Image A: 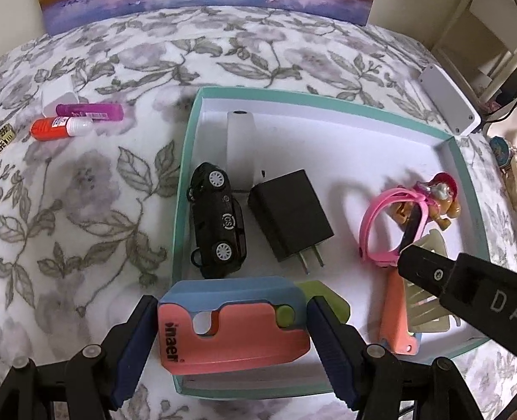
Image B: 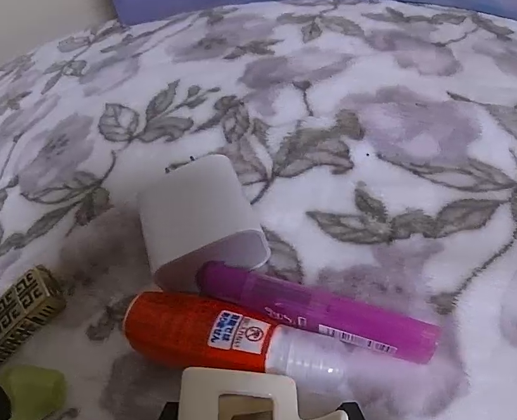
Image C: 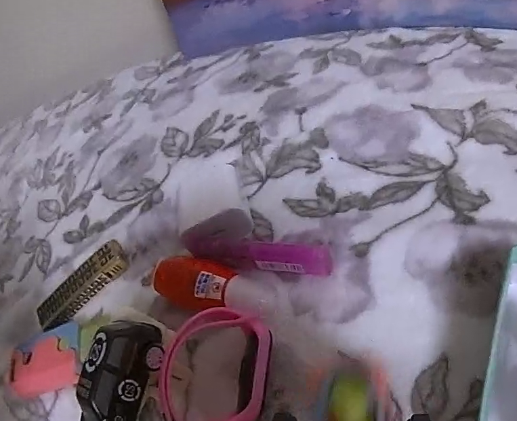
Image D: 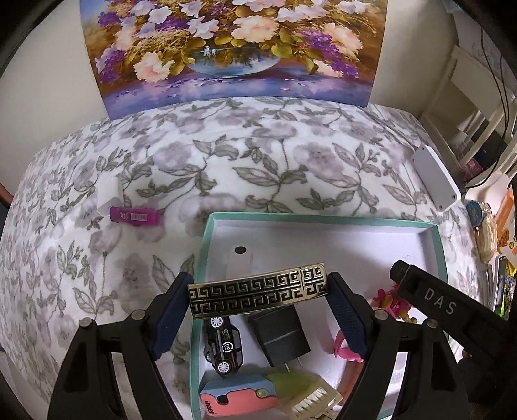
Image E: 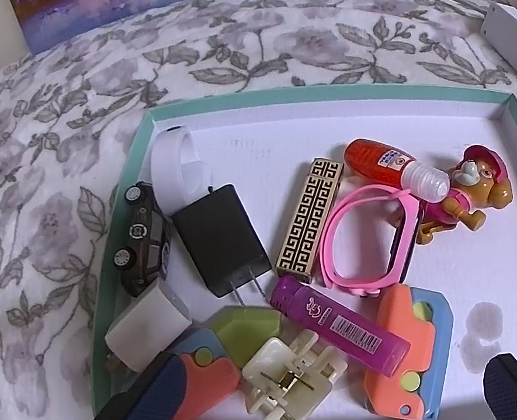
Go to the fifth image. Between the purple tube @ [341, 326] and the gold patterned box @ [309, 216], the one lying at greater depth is the gold patterned box.
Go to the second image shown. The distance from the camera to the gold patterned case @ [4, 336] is 13.9 cm.
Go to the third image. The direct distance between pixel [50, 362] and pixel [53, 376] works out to 0.9 cm.
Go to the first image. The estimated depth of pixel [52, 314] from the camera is 14.1 cm.
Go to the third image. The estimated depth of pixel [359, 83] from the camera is 31.1 cm.
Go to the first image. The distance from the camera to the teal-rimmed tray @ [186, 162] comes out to 17.7 cm.
